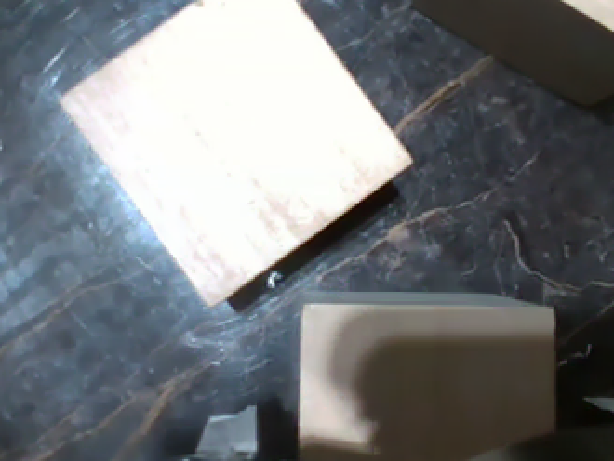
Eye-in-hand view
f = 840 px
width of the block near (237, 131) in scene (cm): 6
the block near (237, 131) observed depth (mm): 195
